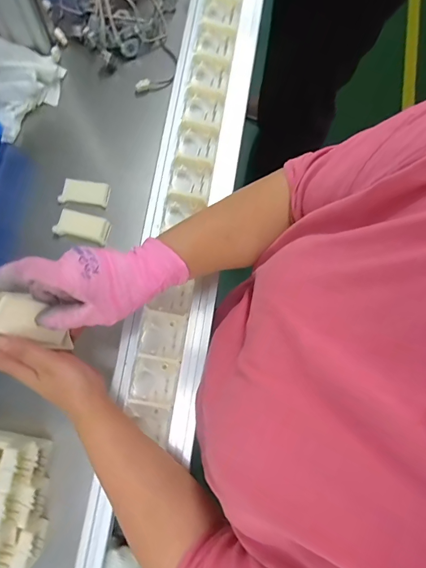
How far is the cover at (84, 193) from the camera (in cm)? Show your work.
Edges: (62, 191), (109, 196)
True span ≈ 7.7 cm
Span in the image = √((109 - 62)² + (196 - 191)²) = 47 px
Focal length ≈ 360 px
Depth = focal length × true span / span in the image = 360 × 7.7 / 47 = 59.0 cm
